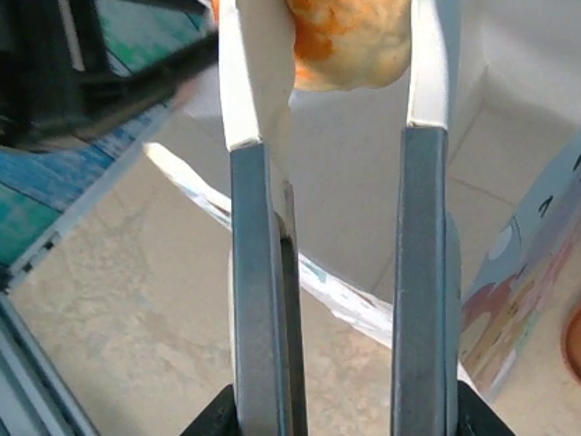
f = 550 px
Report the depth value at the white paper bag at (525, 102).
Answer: roughly 399 millimeters
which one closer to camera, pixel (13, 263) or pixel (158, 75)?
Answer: pixel (158, 75)
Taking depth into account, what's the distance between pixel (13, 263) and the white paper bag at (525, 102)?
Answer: roughly 534 millimeters
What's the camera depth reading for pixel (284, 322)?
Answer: roughly 86 millimeters
